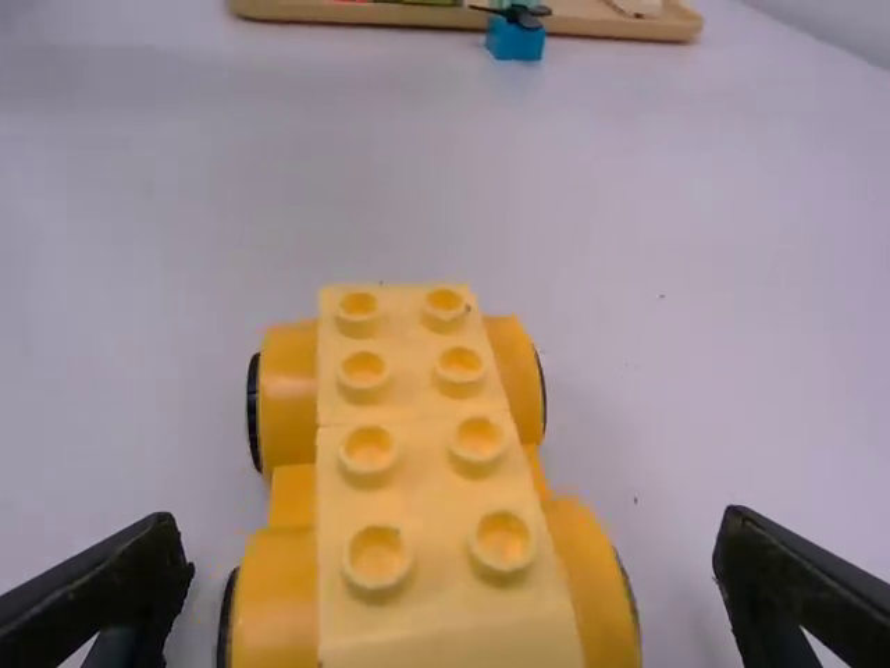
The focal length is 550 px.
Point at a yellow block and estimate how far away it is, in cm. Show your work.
Location: (406, 354)
Endpoints: (319, 356), (490, 345)
Apparent size = √((490 − 319)² + (356 − 345)²) = 171 px
Actual size ≈ 3.0 cm
Distance from the camera = focal length × actual size ÷ apparent size = 550 × 3.0 ÷ 171 = 9.6 cm
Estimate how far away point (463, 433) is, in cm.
8.4
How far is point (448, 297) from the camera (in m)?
0.108
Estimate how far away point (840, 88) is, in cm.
37.6
